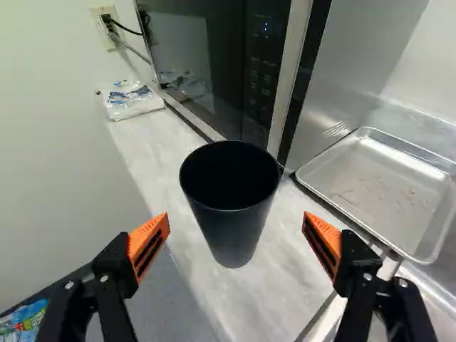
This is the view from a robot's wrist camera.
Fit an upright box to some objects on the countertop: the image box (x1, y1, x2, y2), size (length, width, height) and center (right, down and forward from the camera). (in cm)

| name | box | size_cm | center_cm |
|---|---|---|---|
| black cup | [180, 140, 281, 268] | [8.8, 8.7, 16.6] | [0.6, 5.7, 21.3] |

